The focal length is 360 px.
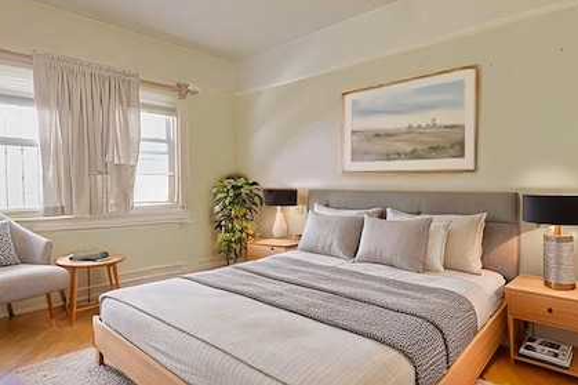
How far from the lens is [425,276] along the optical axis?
7.64ft

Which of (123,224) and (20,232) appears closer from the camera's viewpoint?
(20,232)

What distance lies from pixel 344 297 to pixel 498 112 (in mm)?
1908

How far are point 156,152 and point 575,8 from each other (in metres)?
4.29

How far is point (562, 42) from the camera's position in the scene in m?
2.27

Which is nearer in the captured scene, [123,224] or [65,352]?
[65,352]

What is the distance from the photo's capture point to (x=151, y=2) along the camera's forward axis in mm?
3528

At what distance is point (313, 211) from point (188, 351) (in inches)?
87.2

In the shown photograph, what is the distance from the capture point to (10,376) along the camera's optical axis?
2.52 metres

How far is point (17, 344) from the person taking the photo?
2.99 m

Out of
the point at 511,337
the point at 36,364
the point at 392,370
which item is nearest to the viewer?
the point at 392,370

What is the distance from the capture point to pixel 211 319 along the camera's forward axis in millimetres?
1808

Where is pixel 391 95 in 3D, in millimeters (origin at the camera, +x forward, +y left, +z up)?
(3280, -988, 916)

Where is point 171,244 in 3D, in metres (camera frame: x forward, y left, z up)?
(4.55, 1.35, -0.63)

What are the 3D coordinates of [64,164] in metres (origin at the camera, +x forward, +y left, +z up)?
(3.76, 2.07, 0.26)

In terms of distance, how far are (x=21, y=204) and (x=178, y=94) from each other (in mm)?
1908

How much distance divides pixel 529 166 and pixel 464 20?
131 centimetres

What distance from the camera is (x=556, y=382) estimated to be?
1.93 meters

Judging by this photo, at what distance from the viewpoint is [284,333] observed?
1.60 m

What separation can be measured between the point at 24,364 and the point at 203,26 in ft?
10.9

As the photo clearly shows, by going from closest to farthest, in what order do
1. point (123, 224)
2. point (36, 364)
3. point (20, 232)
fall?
point (36, 364)
point (20, 232)
point (123, 224)

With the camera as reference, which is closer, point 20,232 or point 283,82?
point 20,232

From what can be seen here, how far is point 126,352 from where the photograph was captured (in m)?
2.09
